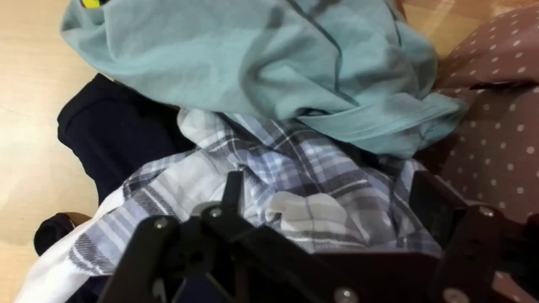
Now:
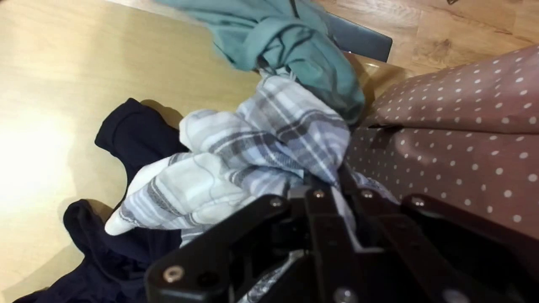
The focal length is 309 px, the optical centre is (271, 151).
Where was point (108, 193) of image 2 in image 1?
[85, 205]
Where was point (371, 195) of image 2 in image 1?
on the gripper
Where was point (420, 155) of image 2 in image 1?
out of view
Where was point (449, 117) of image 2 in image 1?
out of view
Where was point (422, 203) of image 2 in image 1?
on the gripper
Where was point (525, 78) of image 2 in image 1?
out of view
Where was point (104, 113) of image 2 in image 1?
[66, 93]
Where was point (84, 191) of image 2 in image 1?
[51, 205]
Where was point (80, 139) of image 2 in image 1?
[36, 133]
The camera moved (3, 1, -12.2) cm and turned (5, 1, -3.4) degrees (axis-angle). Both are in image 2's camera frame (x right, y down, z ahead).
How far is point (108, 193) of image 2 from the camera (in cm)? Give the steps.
Same point in image 1: (85, 205)
Lens distortion: small
Without the rotation = (85, 205) rotated by (-5, -1, 3.4) degrees = (70, 222)
Parallax in x = 70 - 108 = -38 px
Pixels from centre = 70 - 271 = -201 px
Depth = (focal length * move right - pixels from centre * move ahead) / parallax = (309 * 3 - (-201) * (-12.2)) / (-38) = (927 - 2452.2) / (-38) = -1525.2 / (-38) = 40.1 cm
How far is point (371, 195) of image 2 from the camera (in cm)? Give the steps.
Same point in image 1: it moves with the camera, so can't triangulate
Depth by eye: about 12.9 cm
